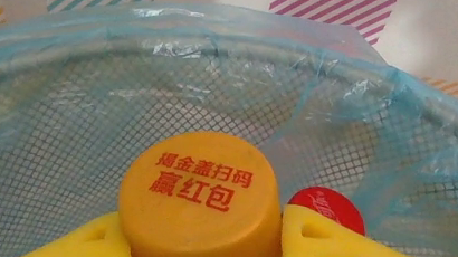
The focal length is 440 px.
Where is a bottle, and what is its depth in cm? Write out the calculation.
Location: (200, 207)
Edge pixels: (125, 236), (279, 236)
Size in pixels = 279 - 125 = 154 px
True size ~ 2.6 cm
Depth = focal length * true size / size in pixels = 440 * 2.6 / 154 = 7.4 cm
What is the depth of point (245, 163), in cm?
8.2
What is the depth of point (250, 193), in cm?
7.5
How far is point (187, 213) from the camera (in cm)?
7.2
